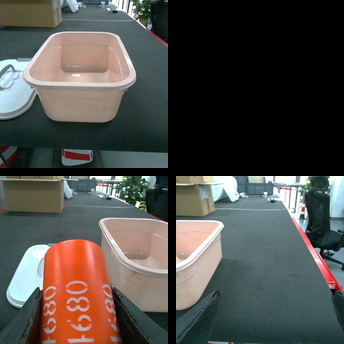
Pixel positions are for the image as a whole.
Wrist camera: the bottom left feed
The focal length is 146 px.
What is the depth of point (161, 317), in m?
0.338
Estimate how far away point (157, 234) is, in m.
0.503
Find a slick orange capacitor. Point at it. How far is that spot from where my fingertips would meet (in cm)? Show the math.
Where the fingertips would meet: pixel (76, 293), depth ≈ 10.0 cm
Slick orange capacitor: pixel (76, 289), depth ≈ 7.6 cm
Ahead = object depth − fingertip depth = 7.6 − 10.0 = -2.4 cm
Right of the fingertips ≈ -0.2 cm
Down from the fingertips ≈ -0.7 cm
Distance = √(ahead² + right² + down²) = √((-2.4)² + (-0.2)² + (-0.7)²) = 2.5 cm
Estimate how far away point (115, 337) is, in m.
0.069
